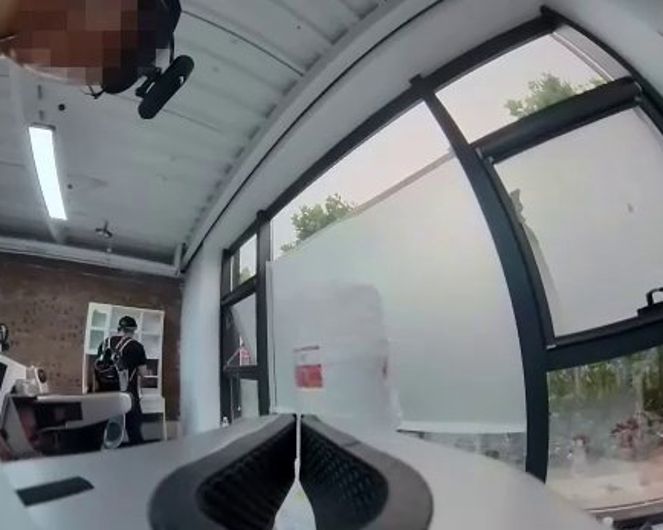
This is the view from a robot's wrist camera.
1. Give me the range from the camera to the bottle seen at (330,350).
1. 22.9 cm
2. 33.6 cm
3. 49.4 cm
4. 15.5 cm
3. 49.4 cm
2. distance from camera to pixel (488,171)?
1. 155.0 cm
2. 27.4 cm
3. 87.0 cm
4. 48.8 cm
3. 87.0 cm
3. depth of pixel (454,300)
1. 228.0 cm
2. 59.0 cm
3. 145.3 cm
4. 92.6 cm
4. 92.6 cm
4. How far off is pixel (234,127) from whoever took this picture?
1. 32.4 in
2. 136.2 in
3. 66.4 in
3. 66.4 in
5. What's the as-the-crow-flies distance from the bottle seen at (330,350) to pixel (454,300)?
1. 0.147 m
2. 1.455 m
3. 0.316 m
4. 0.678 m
4. 0.678 m
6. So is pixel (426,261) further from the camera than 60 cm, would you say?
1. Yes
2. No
1. Yes
